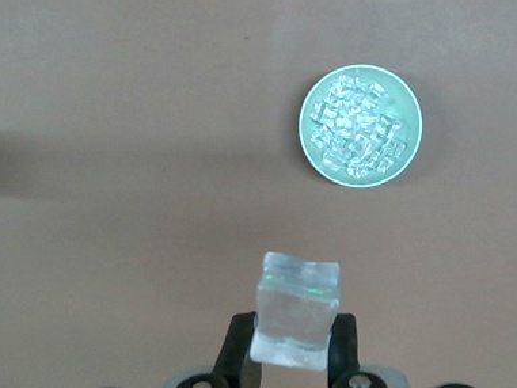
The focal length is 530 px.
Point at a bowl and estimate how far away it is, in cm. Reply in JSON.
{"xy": [305, 125], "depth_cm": 58.9}
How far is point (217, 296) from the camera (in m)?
0.66
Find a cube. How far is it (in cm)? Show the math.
Location: (295, 308)
Edge pixels: (286, 367), (304, 261)
Size in the image = √((304 - 286)² + (367 - 261)²) = 108 px
Physical size ≈ 3.1 cm
Depth = focal length × physical size / size in the image = 530 × 3.1 / 108 = 15.2 cm
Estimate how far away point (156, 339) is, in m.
0.66
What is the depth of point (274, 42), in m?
0.61
